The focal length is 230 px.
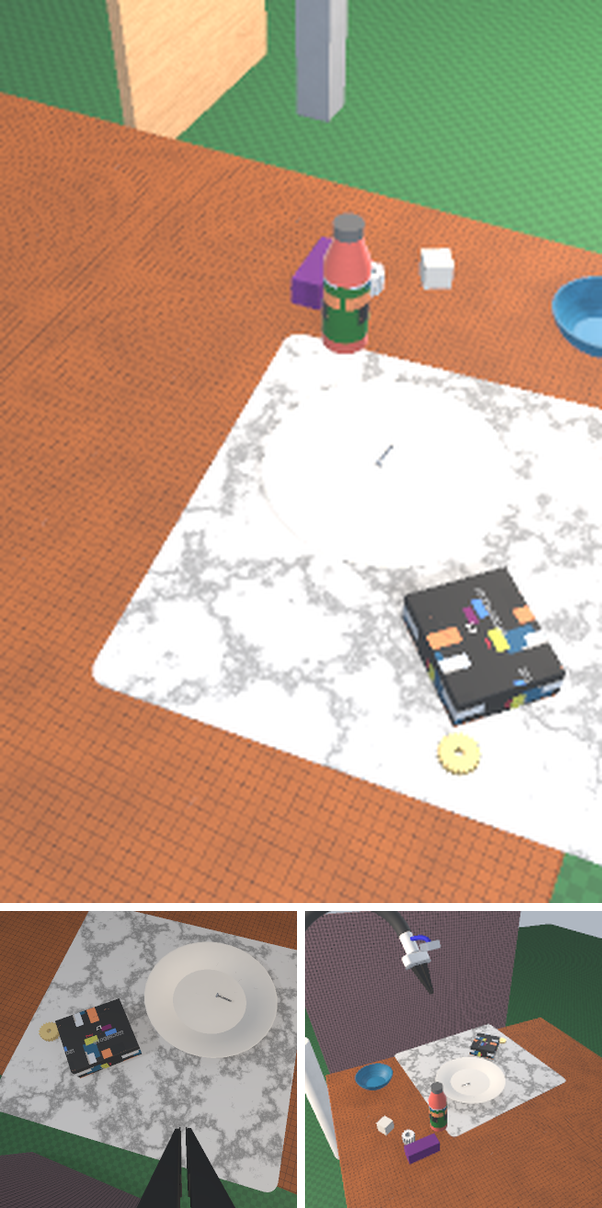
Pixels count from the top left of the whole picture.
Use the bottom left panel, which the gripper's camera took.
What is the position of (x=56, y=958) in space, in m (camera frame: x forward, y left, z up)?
(0.466, 0.168, 0.189)

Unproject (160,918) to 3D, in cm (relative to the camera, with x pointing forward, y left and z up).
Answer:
(47.4, -2.7, 28.3)

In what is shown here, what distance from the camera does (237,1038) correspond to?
0.365 meters

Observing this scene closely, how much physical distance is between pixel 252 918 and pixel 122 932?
263 mm

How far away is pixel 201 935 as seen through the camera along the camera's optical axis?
0.452 m

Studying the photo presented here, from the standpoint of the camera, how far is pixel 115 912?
0.489 meters

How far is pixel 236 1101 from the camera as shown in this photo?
345 millimetres

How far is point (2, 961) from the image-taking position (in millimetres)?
473

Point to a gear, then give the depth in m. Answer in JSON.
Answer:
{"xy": [47, 1033], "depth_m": 0.406}

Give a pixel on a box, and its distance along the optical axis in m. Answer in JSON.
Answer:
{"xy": [97, 1038], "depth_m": 0.363}

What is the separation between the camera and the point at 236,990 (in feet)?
1.318

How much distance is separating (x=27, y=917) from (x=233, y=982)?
0.427m

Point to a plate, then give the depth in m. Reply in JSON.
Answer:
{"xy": [198, 1007], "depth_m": 0.399}

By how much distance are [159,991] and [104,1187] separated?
827 millimetres

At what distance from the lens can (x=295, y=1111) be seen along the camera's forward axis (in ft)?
1.085

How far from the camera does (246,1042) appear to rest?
35.6 cm

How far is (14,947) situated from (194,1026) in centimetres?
37.6
